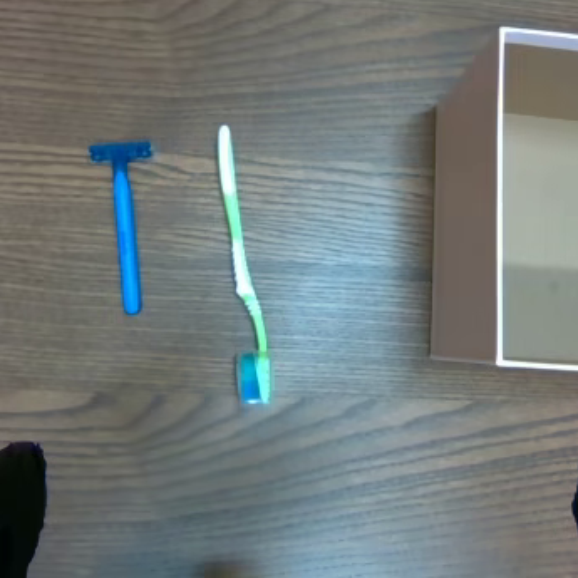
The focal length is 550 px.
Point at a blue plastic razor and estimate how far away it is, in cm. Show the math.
Position in the image: (116, 153)
Edge pixels: (120, 143), (120, 287)
Apparent size = 287 - 143 = 144 px
True size ~ 9.5 cm
Distance = focal length * true size / apparent size = 550 * 9.5 / 144 = 36.3 cm
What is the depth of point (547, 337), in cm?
39.0
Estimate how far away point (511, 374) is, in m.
0.38
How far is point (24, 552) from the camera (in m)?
0.09
